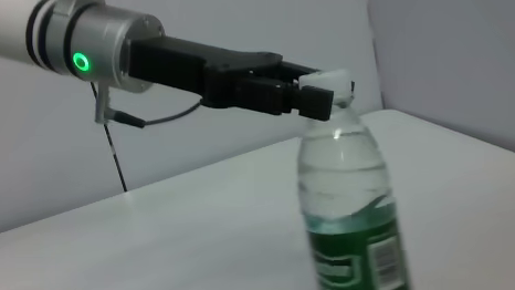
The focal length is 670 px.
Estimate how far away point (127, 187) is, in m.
0.92
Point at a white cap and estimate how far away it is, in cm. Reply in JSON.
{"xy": [337, 80], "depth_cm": 41.9}
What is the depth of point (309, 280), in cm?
59.5
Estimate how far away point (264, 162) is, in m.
0.91
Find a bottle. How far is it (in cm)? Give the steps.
Location: (347, 204)
Endpoints: (308, 230), (396, 211)
Size in the image = √((396 - 308)² + (230 - 211)²) = 90 px
Real size ≈ 5.8 cm
Distance = focal length × real size / size in the image = 670 × 5.8 / 90 = 43.2 cm
